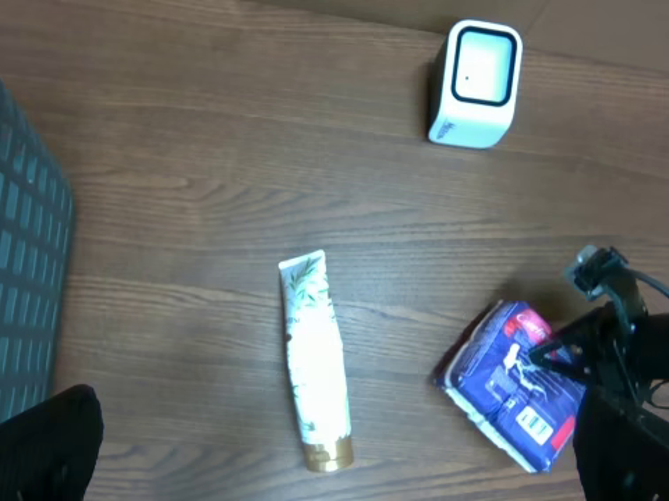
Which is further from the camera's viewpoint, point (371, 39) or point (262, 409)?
point (371, 39)

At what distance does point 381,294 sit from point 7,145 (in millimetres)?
368

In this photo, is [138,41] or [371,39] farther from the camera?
[371,39]

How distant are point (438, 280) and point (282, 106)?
28.0 centimetres

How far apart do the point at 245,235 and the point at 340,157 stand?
0.148 metres

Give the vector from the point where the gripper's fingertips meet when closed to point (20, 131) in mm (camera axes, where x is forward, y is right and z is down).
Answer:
(235, -231, -122)

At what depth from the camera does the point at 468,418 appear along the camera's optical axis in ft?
1.630

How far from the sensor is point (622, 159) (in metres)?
0.609

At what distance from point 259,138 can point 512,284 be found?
34.8cm

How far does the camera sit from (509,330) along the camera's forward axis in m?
0.464

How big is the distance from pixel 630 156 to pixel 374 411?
487 mm

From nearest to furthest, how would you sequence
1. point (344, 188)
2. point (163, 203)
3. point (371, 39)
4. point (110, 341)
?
point (110, 341), point (163, 203), point (344, 188), point (371, 39)

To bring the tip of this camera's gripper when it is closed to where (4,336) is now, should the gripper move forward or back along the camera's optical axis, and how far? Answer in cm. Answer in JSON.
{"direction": "forward", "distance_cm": 23.4}

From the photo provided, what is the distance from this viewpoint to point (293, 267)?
47.5 centimetres

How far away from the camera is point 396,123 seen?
56.8 cm

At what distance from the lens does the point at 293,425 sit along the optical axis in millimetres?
467

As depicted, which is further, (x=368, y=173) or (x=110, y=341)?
(x=368, y=173)

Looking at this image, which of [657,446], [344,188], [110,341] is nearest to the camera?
[657,446]

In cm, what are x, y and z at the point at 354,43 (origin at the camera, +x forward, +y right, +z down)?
(58.5, 2.6, -26.8)

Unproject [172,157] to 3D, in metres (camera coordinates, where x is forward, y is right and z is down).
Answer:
(0.512, -0.185, -0.105)

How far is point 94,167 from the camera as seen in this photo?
495mm

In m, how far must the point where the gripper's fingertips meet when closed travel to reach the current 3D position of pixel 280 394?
0.399

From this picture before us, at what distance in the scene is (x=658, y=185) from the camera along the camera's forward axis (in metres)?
0.609

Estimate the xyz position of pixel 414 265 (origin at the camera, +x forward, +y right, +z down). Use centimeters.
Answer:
(52.9, 9.3, 1.7)

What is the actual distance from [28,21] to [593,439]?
670mm

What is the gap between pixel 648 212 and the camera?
1.956 ft

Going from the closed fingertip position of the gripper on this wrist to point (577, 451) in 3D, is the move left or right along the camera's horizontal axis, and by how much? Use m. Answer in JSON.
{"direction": "right", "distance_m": 0.049}
